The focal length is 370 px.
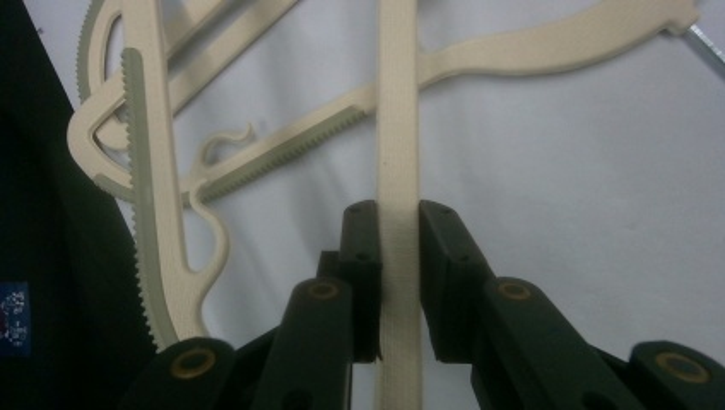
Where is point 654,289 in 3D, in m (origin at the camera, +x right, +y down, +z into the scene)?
(0.095, 0.028, 0.120)

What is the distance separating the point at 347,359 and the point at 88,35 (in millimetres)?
198

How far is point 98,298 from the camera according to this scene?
16.1 centimetres

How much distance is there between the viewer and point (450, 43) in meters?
0.139

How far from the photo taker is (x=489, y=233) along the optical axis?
0.432 feet

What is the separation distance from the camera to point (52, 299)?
0.542ft

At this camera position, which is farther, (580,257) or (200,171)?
(200,171)

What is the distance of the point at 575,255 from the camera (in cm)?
12.6

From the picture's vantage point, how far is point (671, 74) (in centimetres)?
12.4

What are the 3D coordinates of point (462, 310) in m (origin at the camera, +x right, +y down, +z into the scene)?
(0.020, 0.021, 0.074)

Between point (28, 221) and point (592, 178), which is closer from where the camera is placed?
point (592, 178)

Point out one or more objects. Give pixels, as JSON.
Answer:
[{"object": "hanger", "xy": [397, 111]}]

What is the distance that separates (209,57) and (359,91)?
0.226 feet

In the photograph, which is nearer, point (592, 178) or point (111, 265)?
point (592, 178)

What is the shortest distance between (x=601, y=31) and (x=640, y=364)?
0.119 meters

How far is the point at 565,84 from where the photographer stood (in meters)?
0.130

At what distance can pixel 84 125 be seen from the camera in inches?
6.42

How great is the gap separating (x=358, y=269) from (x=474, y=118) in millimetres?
88
